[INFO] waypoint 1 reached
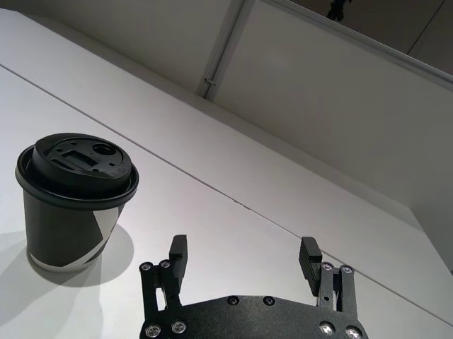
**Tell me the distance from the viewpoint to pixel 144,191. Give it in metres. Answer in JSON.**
{"estimate_m": 0.388}

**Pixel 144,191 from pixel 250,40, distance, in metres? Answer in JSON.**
{"estimate_m": 0.672}

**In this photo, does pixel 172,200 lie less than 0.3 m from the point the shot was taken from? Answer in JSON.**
{"estimate": false}

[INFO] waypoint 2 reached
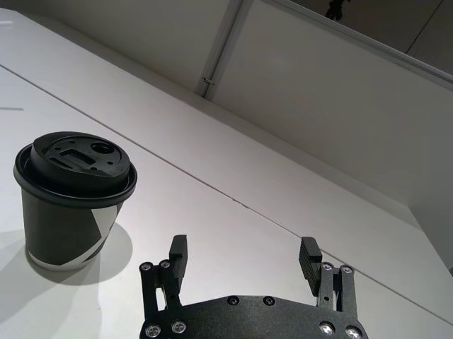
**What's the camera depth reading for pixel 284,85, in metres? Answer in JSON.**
{"estimate_m": 0.898}

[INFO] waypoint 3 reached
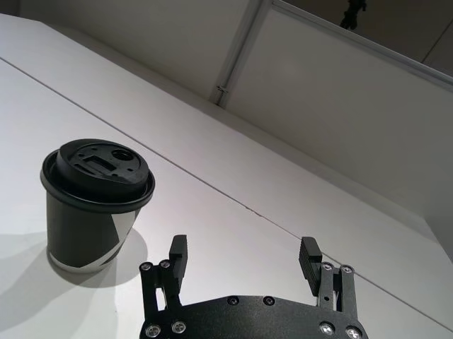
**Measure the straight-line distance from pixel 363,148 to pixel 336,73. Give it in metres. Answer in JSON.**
{"estimate_m": 0.261}

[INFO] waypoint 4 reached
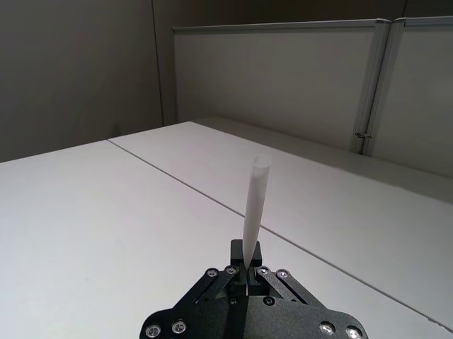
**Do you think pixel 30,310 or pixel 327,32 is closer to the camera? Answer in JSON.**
{"estimate": "pixel 30,310"}

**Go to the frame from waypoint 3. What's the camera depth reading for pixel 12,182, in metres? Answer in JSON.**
{"estimate_m": 0.307}

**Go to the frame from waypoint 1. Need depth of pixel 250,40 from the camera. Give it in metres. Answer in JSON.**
{"estimate_m": 0.865}

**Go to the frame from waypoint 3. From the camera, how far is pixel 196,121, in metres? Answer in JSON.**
{"estimate_m": 0.729}

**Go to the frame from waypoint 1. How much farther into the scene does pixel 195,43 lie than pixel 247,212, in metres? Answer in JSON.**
{"estimate_m": 0.432}

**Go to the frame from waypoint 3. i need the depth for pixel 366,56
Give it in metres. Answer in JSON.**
{"estimate_m": 0.816}

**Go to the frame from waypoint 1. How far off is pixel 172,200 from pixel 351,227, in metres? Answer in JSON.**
{"estimate_m": 0.433}

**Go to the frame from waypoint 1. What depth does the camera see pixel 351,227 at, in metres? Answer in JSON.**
{"estimate_m": 0.626}

